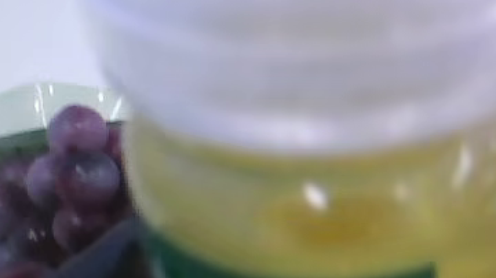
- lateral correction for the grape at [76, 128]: 8.9 cm to the left
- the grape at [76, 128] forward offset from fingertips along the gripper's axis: 9.9 cm
